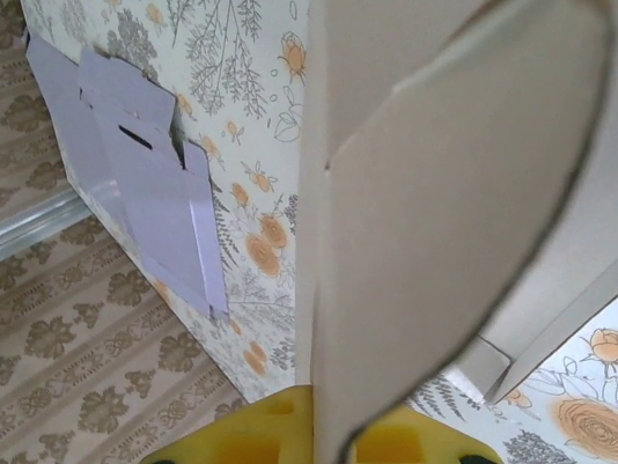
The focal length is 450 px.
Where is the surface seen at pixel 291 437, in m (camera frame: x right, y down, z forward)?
(-0.003, 0.032, 0.069)

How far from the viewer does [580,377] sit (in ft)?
0.69

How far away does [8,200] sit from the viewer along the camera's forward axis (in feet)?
2.31

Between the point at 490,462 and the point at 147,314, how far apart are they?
0.76 meters

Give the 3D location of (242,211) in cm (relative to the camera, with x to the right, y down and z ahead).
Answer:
(-5.3, -1.7, 36.0)

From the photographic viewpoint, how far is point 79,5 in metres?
0.38

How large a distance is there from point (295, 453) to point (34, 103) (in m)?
0.68

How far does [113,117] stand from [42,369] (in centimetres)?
46.1

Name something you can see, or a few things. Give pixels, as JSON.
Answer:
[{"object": "box", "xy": [447, 189]}]

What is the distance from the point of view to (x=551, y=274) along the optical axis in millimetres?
192

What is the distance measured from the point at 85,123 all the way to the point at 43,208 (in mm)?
324

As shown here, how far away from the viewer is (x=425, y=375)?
0.197ft

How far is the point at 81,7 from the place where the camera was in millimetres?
376

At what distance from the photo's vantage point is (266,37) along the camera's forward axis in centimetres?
24.0

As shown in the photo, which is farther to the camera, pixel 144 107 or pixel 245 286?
pixel 245 286

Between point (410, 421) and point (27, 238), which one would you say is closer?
point (410, 421)

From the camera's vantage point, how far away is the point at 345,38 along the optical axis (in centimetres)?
20.3

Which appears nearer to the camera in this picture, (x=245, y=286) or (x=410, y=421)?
(x=410, y=421)
